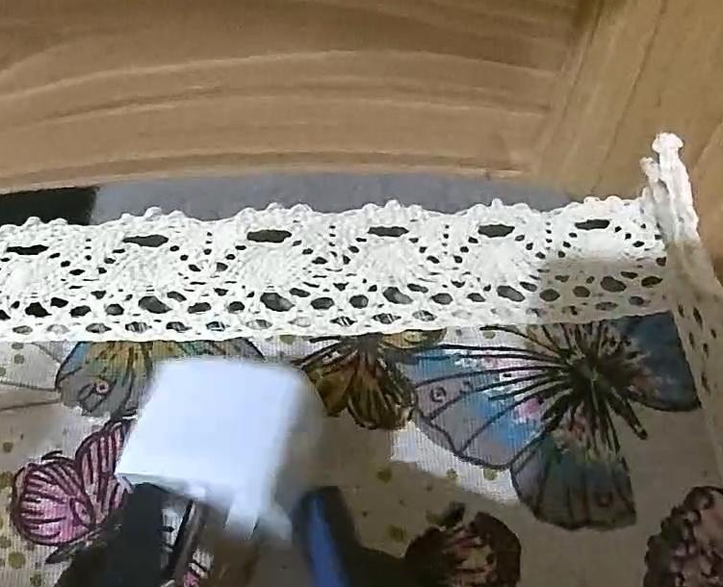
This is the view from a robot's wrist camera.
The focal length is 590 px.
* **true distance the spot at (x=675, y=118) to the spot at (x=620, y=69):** 3.3 centimetres.
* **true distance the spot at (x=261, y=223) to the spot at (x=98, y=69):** 9.6 centimetres.
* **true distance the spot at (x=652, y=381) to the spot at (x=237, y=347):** 11.6 centimetres.
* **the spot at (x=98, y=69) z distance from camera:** 18.7 centimetres.
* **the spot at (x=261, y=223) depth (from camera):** 15.3 centimetres.
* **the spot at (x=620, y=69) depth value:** 18.3 centimetres.
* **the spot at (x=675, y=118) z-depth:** 16.0 centimetres.
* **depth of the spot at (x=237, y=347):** 15.1 centimetres.
